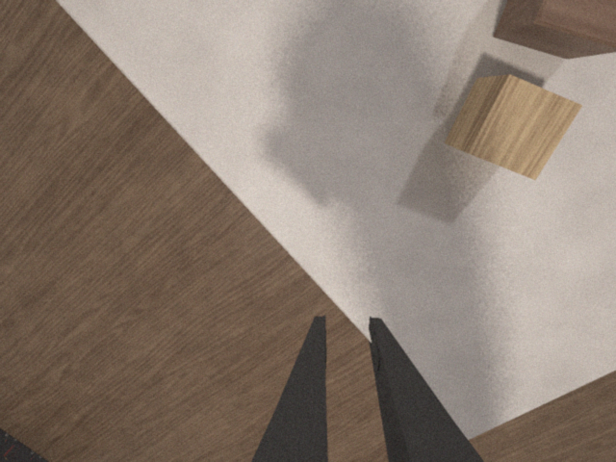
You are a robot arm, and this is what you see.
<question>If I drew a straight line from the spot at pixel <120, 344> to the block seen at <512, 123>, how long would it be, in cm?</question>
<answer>Straight line: 123.9 cm.</answer>
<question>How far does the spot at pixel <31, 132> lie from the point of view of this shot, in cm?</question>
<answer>I'd estimate 88.5 cm.</answer>
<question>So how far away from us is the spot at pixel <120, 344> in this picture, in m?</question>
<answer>Maybe 1.115 m.</answer>
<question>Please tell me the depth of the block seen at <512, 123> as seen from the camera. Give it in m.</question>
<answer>About 0.179 m.</answer>
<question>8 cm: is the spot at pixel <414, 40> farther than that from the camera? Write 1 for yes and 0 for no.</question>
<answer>1</answer>
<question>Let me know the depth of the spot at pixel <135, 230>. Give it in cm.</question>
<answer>Roughly 96.8 cm from the viewpoint.</answer>
